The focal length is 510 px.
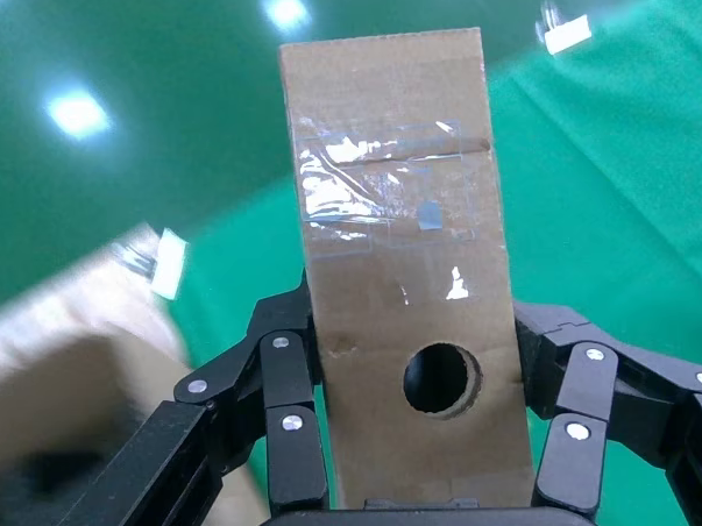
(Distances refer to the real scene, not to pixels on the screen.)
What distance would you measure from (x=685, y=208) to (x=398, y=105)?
0.587 meters

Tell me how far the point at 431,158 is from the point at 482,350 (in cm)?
5.1

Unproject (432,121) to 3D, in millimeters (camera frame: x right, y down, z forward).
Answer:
(21, -36, 128)

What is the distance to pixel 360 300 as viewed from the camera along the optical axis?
0.415 ft

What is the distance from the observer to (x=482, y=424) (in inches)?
5.11

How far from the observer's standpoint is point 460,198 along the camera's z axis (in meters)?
0.128

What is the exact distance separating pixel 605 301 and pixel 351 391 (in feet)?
1.647

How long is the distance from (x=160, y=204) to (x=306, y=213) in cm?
46.3

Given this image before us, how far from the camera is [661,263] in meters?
0.560

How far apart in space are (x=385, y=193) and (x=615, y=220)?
1.739ft

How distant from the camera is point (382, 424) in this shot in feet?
0.418

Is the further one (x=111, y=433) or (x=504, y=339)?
(x=111, y=433)

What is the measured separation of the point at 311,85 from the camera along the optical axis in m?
0.127

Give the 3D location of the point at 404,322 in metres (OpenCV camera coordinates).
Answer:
(0.014, 0.015, 0.127)

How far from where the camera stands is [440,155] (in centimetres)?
12.8

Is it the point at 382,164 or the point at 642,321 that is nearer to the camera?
the point at 382,164

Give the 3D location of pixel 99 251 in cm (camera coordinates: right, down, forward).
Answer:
(-26.0, -1.1, 52.7)

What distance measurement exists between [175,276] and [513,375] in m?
0.452

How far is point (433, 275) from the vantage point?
128 millimetres

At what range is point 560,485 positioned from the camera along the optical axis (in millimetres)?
79
